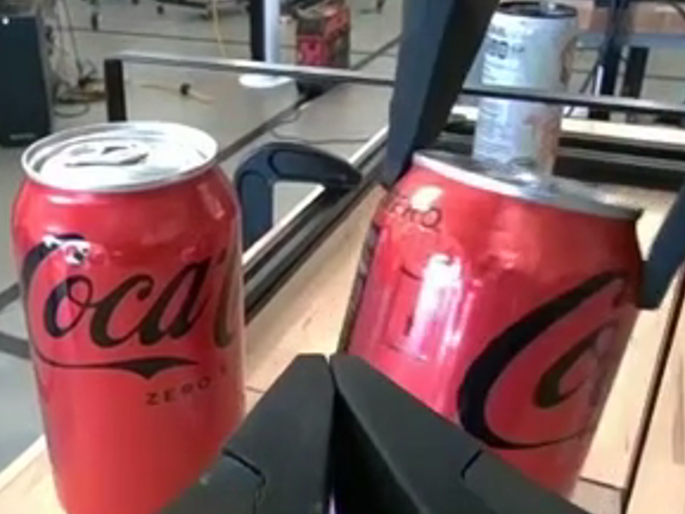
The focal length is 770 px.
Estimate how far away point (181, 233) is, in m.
0.200
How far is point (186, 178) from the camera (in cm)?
20.2
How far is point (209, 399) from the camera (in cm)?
22.6
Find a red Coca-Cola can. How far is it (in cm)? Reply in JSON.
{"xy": [126, 226], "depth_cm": 19.4}
